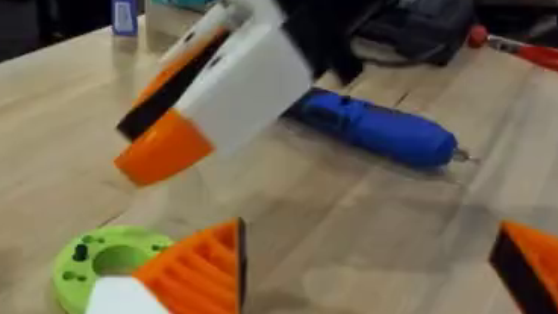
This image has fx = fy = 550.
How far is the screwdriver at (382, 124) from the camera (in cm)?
52.6
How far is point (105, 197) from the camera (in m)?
0.48
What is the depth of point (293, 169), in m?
0.54
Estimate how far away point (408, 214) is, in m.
0.49
